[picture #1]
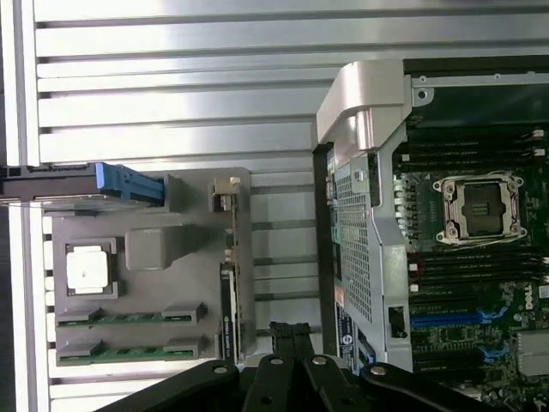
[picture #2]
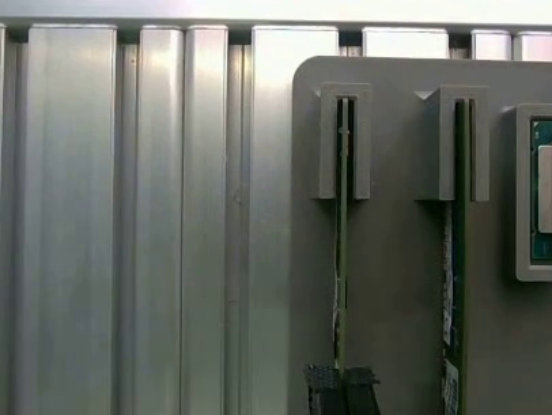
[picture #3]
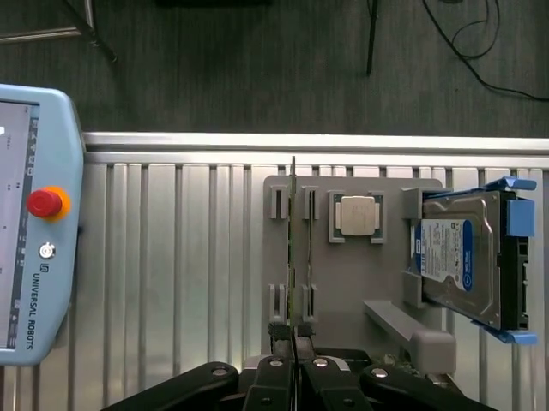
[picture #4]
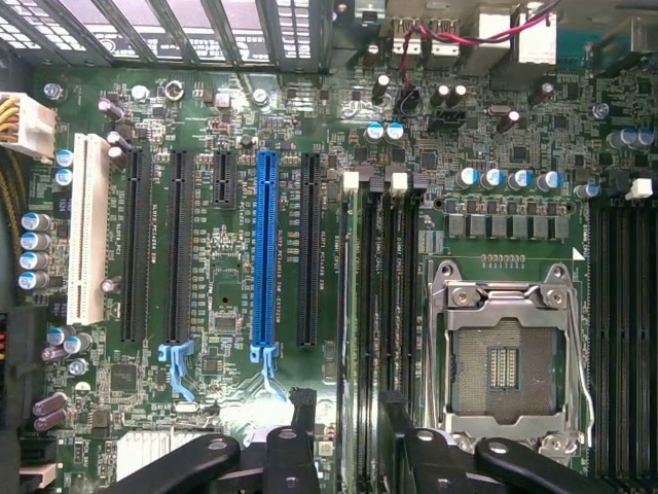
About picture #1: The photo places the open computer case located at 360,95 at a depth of 0.22 m.
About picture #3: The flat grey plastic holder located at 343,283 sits 0.38 m from the camera.
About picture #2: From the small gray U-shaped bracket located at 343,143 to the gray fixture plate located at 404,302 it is 0.06 m.
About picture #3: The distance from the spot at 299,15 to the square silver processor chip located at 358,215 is 1.16 m.
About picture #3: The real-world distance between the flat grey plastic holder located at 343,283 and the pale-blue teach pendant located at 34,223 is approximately 0.34 m.
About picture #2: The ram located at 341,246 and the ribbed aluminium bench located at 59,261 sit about 0.10 m from each other.
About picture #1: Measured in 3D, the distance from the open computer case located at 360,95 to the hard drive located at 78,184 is 0.19 m.
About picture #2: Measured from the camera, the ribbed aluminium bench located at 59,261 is 0.19 m away.
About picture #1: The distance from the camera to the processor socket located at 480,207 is 0.37 m.
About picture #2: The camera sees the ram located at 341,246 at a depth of 0.16 m.
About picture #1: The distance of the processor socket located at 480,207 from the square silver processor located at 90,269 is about 0.42 m.
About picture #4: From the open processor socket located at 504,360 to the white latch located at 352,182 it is 0.11 m.
